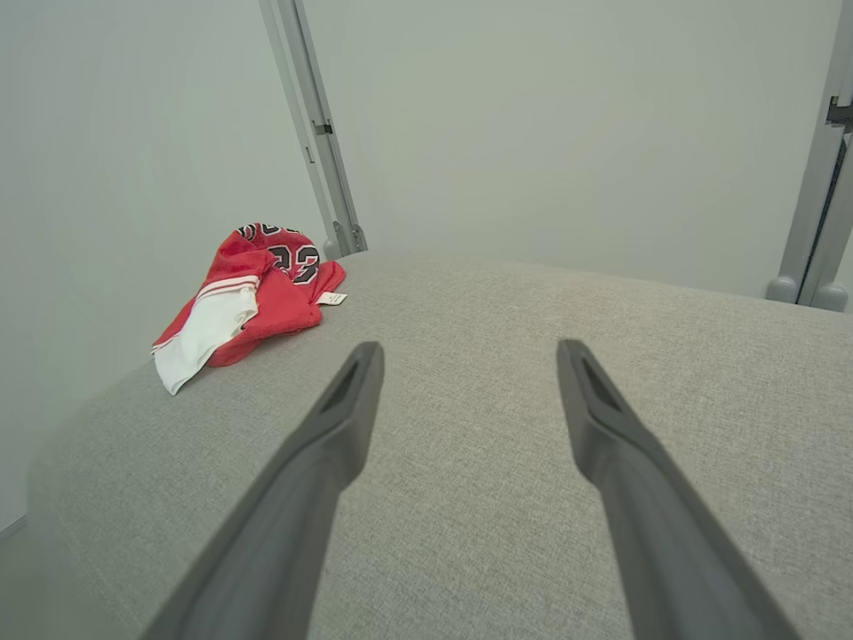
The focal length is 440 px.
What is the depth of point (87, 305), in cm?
69.2
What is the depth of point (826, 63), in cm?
53.7
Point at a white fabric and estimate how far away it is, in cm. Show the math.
Position in the image: (223, 309)
Edges: (158, 373), (251, 283)
Size in pixels = sqrt((251 - 158)^2 + (373 - 283)^2) = 129 px
Real size ≈ 13.2 cm
Distance = focal length * real size / size in pixels = 440 * 13.2 / 129 = 45.0 cm
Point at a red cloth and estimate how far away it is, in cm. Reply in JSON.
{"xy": [266, 256], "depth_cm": 50.5}
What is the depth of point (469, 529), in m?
0.25
